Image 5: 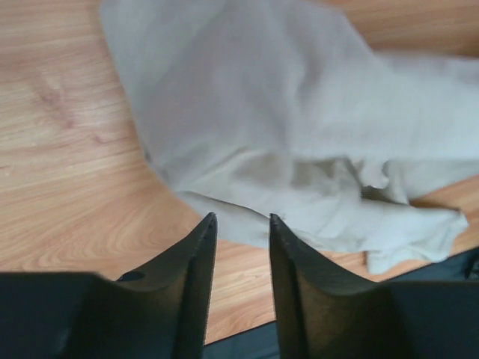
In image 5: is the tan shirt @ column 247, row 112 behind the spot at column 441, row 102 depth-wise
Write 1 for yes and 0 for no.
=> 0
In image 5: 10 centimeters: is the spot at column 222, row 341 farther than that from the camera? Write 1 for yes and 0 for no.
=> 1
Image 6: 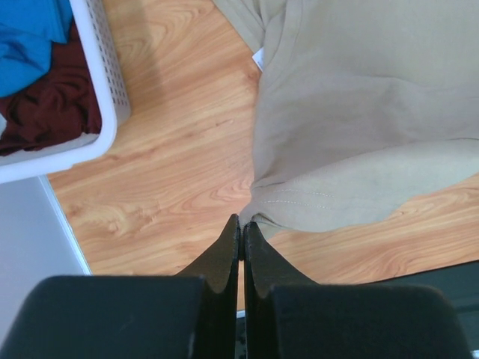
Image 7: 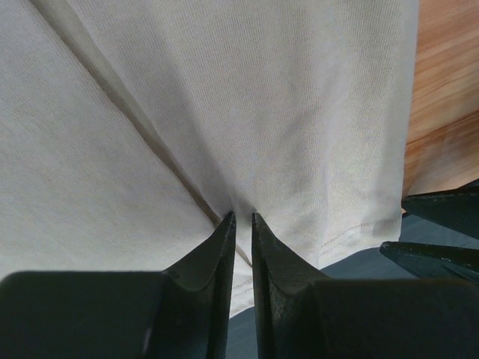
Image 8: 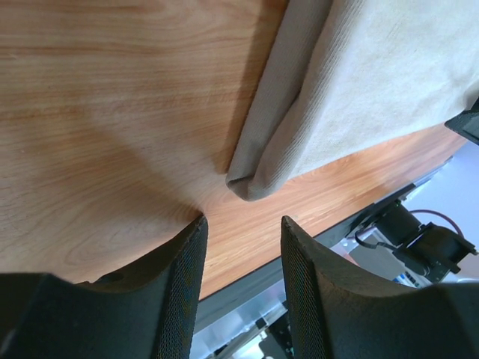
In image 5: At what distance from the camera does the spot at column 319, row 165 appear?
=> ~24.3 centimeters.
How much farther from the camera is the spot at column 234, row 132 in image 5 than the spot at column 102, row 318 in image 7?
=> 16.6 centimeters.
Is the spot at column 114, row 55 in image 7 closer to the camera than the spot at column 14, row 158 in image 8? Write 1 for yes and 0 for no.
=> 0
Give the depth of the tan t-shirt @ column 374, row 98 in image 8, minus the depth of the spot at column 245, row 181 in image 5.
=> -8.3 centimeters.
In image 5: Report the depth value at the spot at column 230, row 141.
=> ~19.8 centimeters.
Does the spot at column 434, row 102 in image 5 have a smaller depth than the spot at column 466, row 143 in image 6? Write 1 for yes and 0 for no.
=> 1
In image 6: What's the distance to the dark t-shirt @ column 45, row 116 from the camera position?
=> ~34.9 centimeters.
